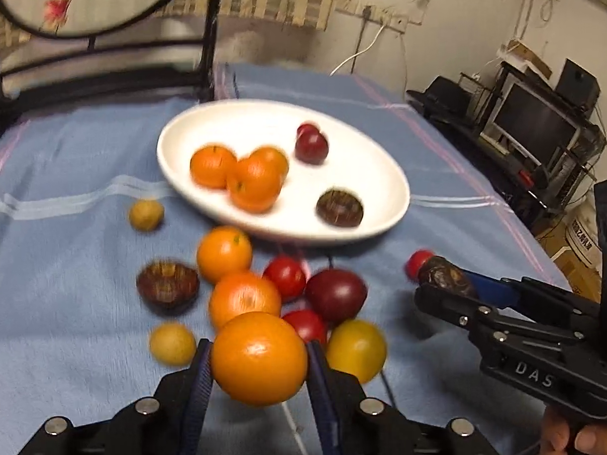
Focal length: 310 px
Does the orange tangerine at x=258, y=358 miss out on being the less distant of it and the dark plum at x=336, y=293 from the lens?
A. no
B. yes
A
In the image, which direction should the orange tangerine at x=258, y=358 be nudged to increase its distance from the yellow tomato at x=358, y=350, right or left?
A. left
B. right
A
